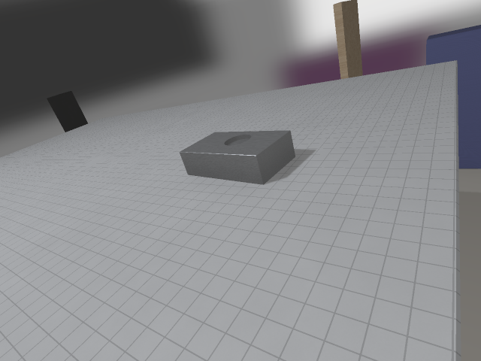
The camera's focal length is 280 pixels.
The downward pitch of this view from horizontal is 25°.
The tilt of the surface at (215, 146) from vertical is 90°.
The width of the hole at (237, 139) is 3.8 centimetres.
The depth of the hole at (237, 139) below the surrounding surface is 0.7 centimetres.
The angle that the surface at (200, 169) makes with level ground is 90°.
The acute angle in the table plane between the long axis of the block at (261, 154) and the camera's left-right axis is 39°.
